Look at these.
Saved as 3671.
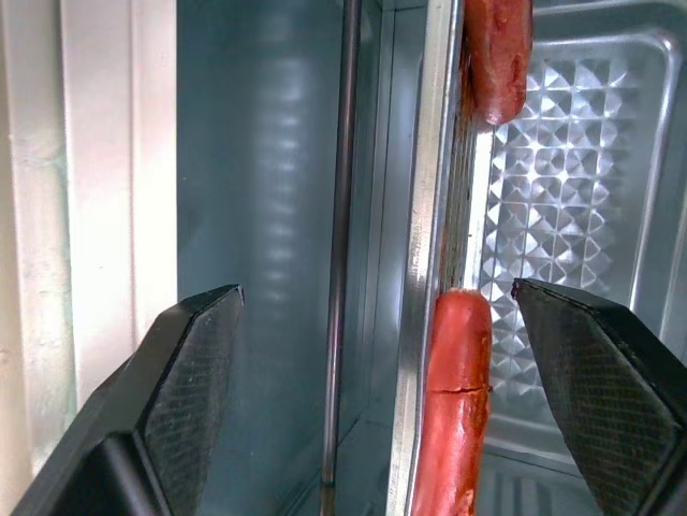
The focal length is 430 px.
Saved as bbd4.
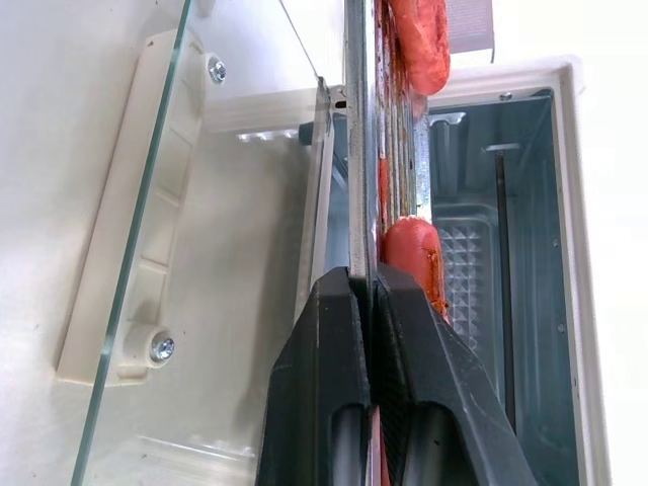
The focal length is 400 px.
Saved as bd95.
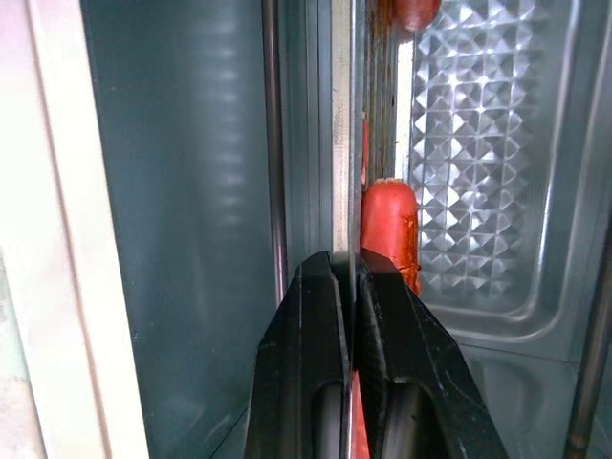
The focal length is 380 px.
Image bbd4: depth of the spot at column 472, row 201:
41 centimeters
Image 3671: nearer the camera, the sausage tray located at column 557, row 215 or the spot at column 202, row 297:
the spot at column 202, row 297
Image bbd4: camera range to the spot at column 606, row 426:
20 centimeters
